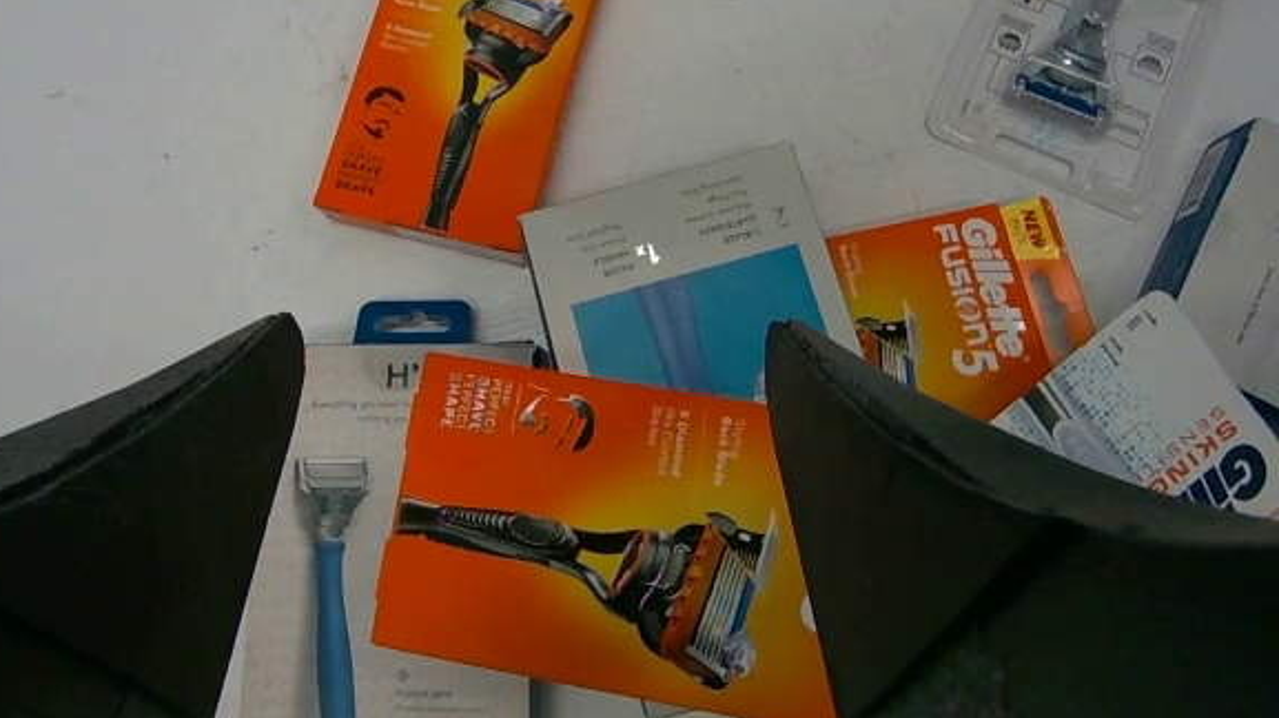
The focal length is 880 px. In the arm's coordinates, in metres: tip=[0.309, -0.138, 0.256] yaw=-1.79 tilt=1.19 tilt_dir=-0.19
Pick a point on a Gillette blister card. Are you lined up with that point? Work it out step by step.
Gillette blister card: at (592, 532)
Going straight down, the gripper lands at: (584, 420)
Error right in the image: about 0.003 m
Error up in the image: about -0.036 m
Image right, in the arm's axes = (cos(yaw), sin(yaw)) = (cos(-1.79), sin(-1.79)) = (-0.217, -0.976)
Image up, in the arm's axes = (-sin(yaw), cos(yaw)) = (0.976, -0.217)
Move = error right * image right + error up * image up = 0.003 * (-0.217, -0.976) + (-0.036) * (0.976, -0.217) = (-0.036, 0.005) m
Target = tip + move = (0.309, -0.138) + (-0.036, 0.005) = (0.273, -0.133) m
Length of the move = sqrt((-0.036)^2 + 0.005^2) = 0.036 m
Lined up (within 0.02 m)? 0.036 >= 0.02, so no
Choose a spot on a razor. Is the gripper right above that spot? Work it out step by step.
Razor: at (513, 29)
Going straight down, the gripper lands at: (584, 420)
Error right in the image: about -0.039 m
Error up in the image: about 0.183 m
Image right, in the arm's axes = (cos(yaw), sin(yaw)) = (cos(-1.79), sin(-1.79)) = (-0.217, -0.976)
Image up, in the arm's axes = (-sin(yaw), cos(yaw)) = (0.976, -0.217)
Move = error right * image right + error up * image up = -0.039 * (-0.217, -0.976) + 0.183 * (0.976, -0.217) = (0.187, -0.002) m
Target = tip + move = (0.309, -0.138) + (0.187, -0.002) = (0.496, -0.140) m
Length of the move = sqrt(0.187^2 + (-0.002)^2) = 0.187 m
Lined up (within 0.02 m)? 0.187 >= 0.02, so no
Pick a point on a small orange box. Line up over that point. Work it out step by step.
Small orange box: at (448, 129)
Going straight down, the gripper lands at: (584, 420)
Error right in the image: about -0.066 m
Error up in the image: about 0.134 m
Image right, in the arm's axes = (cos(yaw), sin(yaw)) = (cos(-1.79), sin(-1.79)) = (-0.217, -0.976)
Image up, in the arm's axes = (-sin(yaw), cos(yaw)) = (0.976, -0.217)
Move = error right * image right + error up * image up = -0.066 * (-0.217, -0.976) + 0.134 * (0.976, -0.217) = (0.145, 0.035) m
Target = tip + move = (0.309, -0.138) + (0.145, 0.035) = (0.454, -0.103) m
Length of the move = sqrt(0.145^2 + 0.035^2) = 0.149 m
Already lined up (within 0.02 m)? 0.149 >= 0.02, so no
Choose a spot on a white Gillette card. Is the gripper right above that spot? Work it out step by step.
White Gillette card: at (1142, 406)
Going straight down, the gripper lands at: (584, 420)
Error right in the image: about 0.205 m
Error up in the image: about 0.010 m
Image right, in the arm's axes = (cos(yaw), sin(yaw)) = (cos(-1.79), sin(-1.79)) = (-0.217, -0.976)
Image up, in the arm's axes = (-sin(yaw), cos(yaw)) = (0.976, -0.217)
Move = error right * image right + error up * image up = 0.205 * (-0.217, -0.976) + 0.010 * (0.976, -0.217) = (-0.035, -0.202) m
Target = tip + move = (0.309, -0.138) + (-0.035, -0.202) = (0.274, -0.340) m
Length of the move = sqrt((-0.035)^2 + (-0.202)^2) = 0.205 m
Lined up (within 0.02 m)? 0.205 >= 0.02, so no
